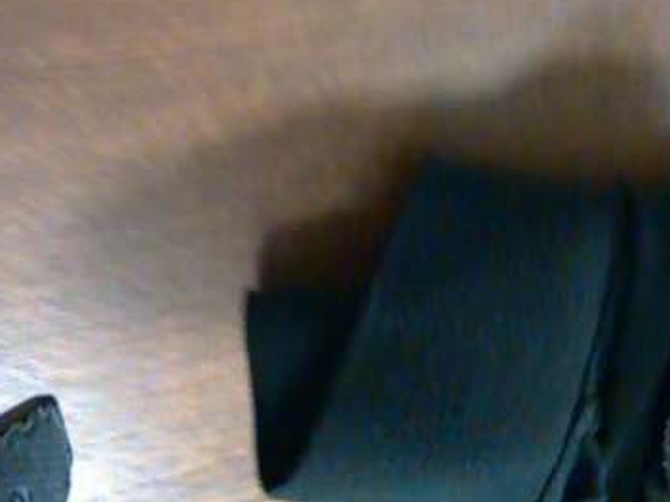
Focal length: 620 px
Sideways adjustment for the black garment at (465, 386)? Roughly is fine. Tell me briefly.
Something like 24 mm right.
Along the direction of approach, how far does the black garment at (465, 386) lie ahead of the tips? Roughly is fine. Tell me briefly.
45 mm or so.
